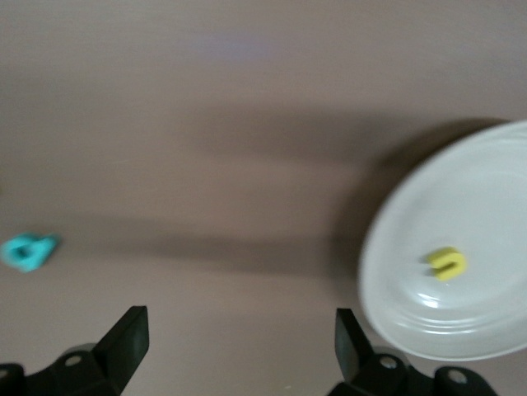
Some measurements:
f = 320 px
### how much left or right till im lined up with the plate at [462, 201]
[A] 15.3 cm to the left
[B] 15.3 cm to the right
B

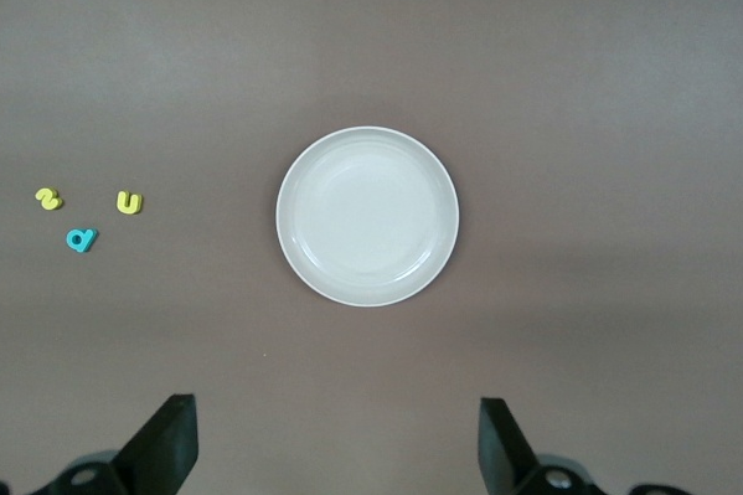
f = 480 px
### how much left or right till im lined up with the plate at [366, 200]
0.6 cm to the right

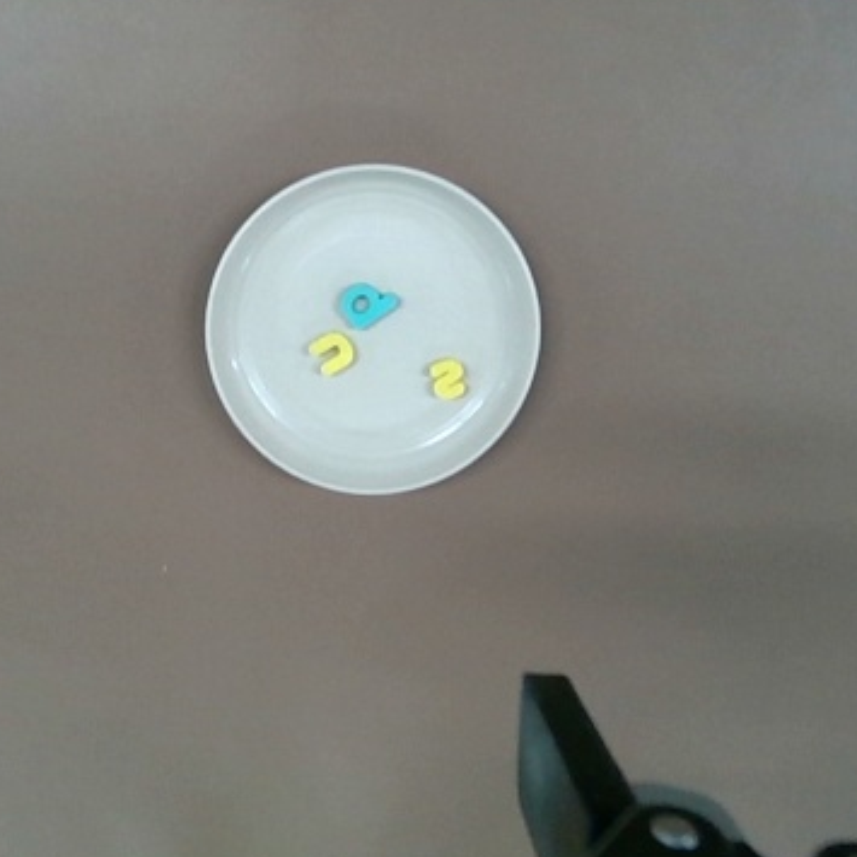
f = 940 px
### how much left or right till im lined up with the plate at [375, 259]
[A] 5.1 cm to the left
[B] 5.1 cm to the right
B

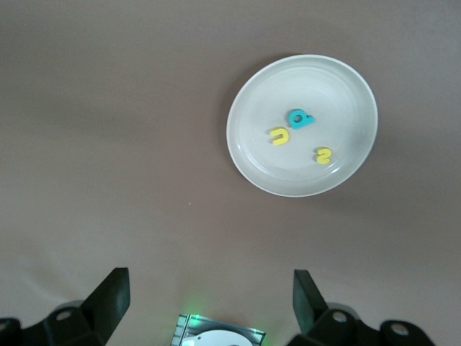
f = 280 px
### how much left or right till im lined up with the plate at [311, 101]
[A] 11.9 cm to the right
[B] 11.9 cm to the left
A

